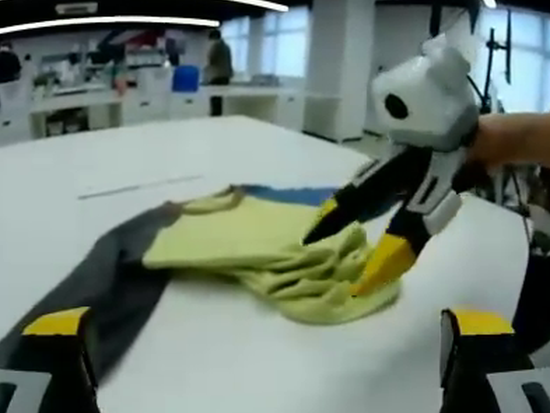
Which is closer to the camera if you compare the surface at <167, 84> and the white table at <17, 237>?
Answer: The white table at <17, 237>.
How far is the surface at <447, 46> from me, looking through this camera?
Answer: 0.167 metres.
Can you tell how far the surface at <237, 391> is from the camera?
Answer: 0.189 metres.
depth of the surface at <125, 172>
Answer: 0.568 metres.
